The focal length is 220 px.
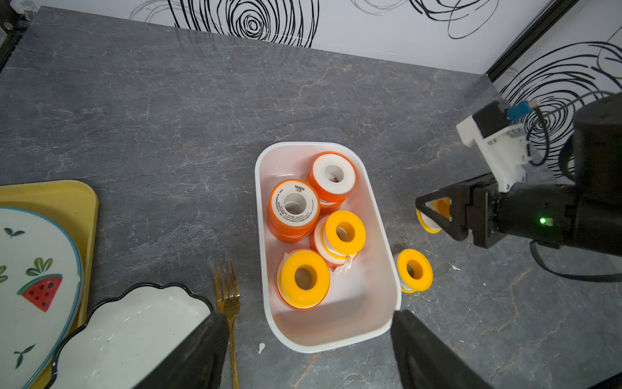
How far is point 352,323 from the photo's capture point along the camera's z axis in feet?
0.936

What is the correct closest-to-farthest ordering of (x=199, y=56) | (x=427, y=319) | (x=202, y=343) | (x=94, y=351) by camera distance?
1. (x=202, y=343)
2. (x=94, y=351)
3. (x=427, y=319)
4. (x=199, y=56)

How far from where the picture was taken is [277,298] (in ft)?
0.935

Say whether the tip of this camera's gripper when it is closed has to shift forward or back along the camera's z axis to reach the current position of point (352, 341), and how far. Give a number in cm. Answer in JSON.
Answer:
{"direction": "forward", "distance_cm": 13.3}

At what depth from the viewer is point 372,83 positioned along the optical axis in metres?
0.535

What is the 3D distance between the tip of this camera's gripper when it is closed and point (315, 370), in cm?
22.5

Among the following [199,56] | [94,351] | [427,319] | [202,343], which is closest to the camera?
[202,343]

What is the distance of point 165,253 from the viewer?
0.280 m

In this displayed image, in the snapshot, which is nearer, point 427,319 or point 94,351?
point 94,351

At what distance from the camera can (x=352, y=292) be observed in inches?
12.27

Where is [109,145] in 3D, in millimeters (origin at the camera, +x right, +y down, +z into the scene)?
(-295, -71, 321)

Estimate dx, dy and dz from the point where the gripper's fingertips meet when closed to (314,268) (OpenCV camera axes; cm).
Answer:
(0.6, 3.1, 16.9)

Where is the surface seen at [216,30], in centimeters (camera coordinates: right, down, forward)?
(-20.9, -35.2, 49.3)

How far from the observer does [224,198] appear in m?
0.329

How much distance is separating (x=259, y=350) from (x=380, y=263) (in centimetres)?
18.1

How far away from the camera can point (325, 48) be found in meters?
0.566

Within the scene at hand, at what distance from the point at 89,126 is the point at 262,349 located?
0.392 m

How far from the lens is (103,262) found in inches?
10.26

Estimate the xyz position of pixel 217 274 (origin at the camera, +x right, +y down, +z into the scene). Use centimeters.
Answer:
(-11.9, 9.5, 28.3)

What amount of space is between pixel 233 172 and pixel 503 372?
49.2 centimetres

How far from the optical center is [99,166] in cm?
30.6

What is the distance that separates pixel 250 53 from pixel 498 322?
66.0cm

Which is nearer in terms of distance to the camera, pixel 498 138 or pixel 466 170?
pixel 498 138

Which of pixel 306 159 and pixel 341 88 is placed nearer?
pixel 306 159

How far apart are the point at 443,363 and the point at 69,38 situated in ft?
2.110

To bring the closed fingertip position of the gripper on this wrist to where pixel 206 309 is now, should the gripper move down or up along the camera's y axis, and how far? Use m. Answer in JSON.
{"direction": "down", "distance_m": 0.062}

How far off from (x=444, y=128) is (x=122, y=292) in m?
0.665
